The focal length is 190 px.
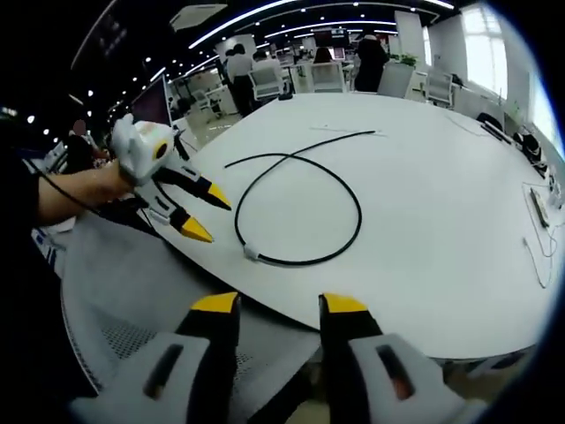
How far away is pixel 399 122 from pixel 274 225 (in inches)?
25.02

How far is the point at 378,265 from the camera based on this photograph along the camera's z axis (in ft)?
0.829

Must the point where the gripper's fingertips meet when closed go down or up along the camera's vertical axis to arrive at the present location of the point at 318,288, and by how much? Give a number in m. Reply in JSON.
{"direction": "down", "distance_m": 0.048}

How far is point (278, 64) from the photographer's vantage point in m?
2.159

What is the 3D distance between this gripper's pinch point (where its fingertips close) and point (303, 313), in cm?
13.7

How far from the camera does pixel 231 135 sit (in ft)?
2.535

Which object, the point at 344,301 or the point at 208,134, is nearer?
the point at 344,301

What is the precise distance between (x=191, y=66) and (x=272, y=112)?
5781mm

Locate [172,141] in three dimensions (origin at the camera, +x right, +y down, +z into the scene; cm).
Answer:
(-14.5, -9.6, 20.2)

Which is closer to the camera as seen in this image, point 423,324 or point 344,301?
point 344,301

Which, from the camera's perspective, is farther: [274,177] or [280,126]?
[280,126]

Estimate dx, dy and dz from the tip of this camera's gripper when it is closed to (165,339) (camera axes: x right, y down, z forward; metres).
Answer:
(-0.051, -0.011, -0.074)

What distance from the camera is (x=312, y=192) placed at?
39.4cm

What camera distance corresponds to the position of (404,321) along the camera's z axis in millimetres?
183

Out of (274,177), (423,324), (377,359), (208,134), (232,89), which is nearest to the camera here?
(377,359)

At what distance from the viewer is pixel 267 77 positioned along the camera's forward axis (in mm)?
2278

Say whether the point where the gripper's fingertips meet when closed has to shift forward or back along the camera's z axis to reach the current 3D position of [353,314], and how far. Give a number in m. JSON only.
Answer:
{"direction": "back", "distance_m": 0.046}

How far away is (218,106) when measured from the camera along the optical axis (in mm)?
3837

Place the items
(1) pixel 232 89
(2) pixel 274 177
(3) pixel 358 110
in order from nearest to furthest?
(2) pixel 274 177, (3) pixel 358 110, (1) pixel 232 89

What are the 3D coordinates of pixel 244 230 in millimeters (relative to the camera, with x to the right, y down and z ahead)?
(-74, 34, 366)

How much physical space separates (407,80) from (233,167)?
4.455 feet

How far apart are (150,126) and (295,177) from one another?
339mm

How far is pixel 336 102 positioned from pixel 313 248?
0.859 metres

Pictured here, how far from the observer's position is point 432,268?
0.708 ft

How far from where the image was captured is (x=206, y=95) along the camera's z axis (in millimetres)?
3624

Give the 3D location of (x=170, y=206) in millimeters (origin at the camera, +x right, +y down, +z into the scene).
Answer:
(-148, -10, 216)

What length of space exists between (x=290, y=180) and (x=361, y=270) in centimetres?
26.6
